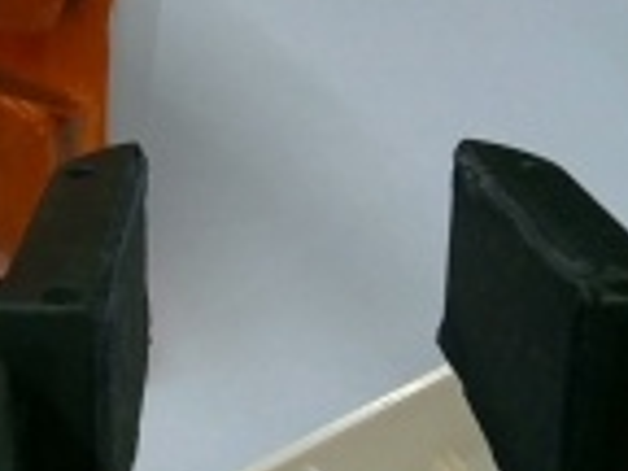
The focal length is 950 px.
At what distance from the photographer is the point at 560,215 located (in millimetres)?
86

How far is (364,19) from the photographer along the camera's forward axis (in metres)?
0.419

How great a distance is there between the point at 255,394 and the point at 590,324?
22.3 centimetres

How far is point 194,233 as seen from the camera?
332 mm

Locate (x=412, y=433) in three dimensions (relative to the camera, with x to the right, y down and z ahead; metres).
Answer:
(0.023, 0.048, 0.241)

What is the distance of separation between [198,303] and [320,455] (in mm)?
102

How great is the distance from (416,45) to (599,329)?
1.137 ft

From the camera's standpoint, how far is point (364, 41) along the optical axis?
0.409 m

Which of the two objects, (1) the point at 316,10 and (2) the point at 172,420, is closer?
(2) the point at 172,420

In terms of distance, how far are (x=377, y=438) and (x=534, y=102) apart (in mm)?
198

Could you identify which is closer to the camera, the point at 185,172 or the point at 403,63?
the point at 185,172

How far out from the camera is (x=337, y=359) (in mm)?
300

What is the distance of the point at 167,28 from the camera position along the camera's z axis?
1.352 ft

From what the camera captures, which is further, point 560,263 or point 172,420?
point 172,420

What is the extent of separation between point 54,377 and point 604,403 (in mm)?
42

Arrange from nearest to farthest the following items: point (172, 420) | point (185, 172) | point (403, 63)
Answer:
1. point (172, 420)
2. point (185, 172)
3. point (403, 63)

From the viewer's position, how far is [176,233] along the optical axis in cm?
33.2

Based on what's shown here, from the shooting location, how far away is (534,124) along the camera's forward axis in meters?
0.377

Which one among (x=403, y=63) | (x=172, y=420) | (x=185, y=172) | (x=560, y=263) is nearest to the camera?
(x=560, y=263)

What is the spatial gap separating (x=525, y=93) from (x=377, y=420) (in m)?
0.201

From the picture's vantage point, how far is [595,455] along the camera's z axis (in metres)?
0.079

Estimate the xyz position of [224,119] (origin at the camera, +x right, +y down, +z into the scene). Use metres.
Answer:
(-0.036, -0.046, 0.372)

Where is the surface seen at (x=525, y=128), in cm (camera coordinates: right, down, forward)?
(8.1, -4.2, 37.5)
